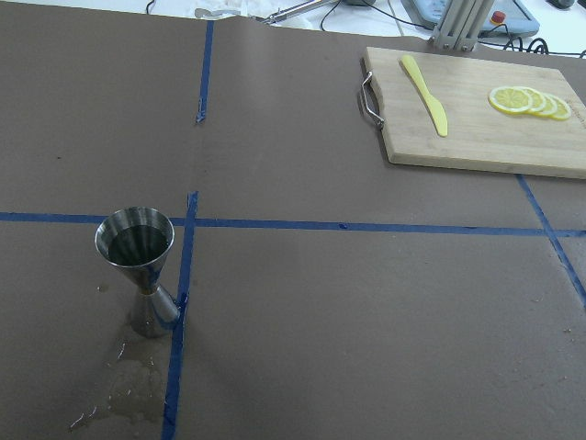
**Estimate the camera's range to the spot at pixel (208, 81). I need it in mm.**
575 mm

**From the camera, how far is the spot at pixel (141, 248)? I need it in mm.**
302 mm

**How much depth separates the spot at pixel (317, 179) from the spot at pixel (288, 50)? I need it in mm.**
159 mm

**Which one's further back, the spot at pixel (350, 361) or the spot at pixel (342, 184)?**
The spot at pixel (342, 184)

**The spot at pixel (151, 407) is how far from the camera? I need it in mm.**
318 mm

